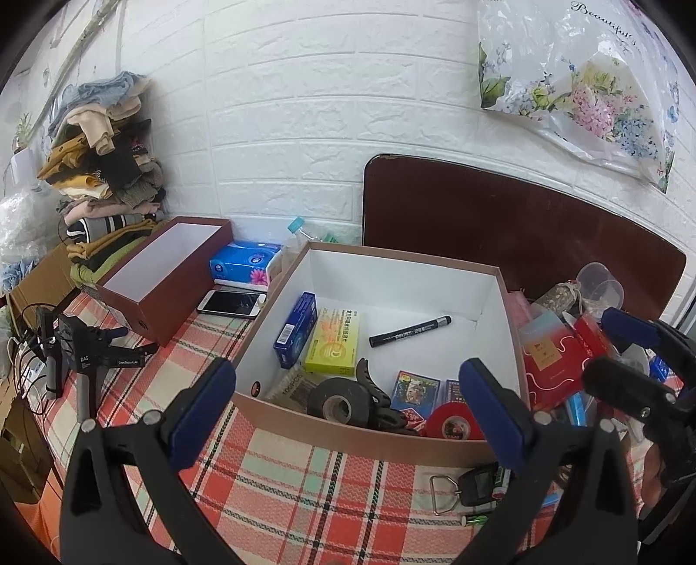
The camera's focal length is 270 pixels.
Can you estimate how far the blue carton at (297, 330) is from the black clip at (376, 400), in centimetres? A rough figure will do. 15
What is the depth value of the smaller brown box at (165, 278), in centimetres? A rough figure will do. 36
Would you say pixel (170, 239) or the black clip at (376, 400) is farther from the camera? pixel (170, 239)
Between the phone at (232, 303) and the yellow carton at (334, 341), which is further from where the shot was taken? phone
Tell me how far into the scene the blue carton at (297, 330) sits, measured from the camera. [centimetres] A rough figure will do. 36
